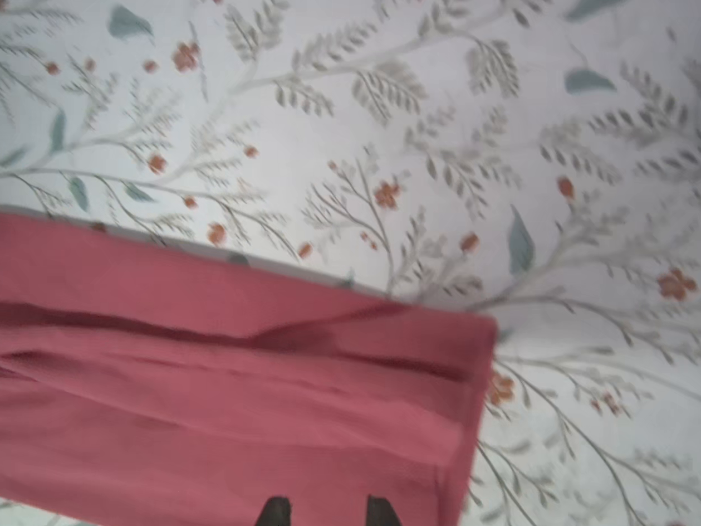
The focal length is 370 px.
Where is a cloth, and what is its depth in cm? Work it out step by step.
Location: (129, 386)
Edge pixels: (82, 518), (150, 246)
Apparent span = √((150 - 82)² + (518 - 246)²) = 280 px
Real span ≈ 15.6 cm
Distance = focal length · real span / apparent span = 370 · 15.6 / 280 = 20.6 cm
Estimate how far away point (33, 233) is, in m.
0.229
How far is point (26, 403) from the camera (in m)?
0.221
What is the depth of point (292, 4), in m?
0.208
